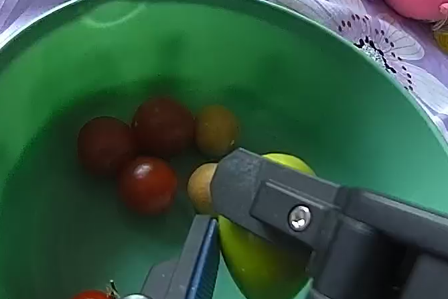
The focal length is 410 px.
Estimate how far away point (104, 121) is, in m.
0.181
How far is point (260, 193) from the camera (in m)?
0.093
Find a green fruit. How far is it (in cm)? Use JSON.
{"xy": [268, 272], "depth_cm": 11.1}
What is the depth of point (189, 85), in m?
0.217
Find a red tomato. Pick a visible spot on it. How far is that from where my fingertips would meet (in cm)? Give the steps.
Where the fingertips would meet: pixel (277, 233), depth ≈ 13.1 cm
Red tomato: pixel (144, 182), depth ≈ 17.4 cm
Ahead = object depth - fingertip depth = 17.4 - 13.1 = 4.3 cm
Right of the fingertips ≈ -5.9 cm
Down from the fingertips ≈ -1.0 cm
Straight-line distance = sqrt(ahead^2 + right^2 + down^2) = sqrt(4.3^2 + (-5.9)^2 + (-1.0)^2) = 7.4 cm
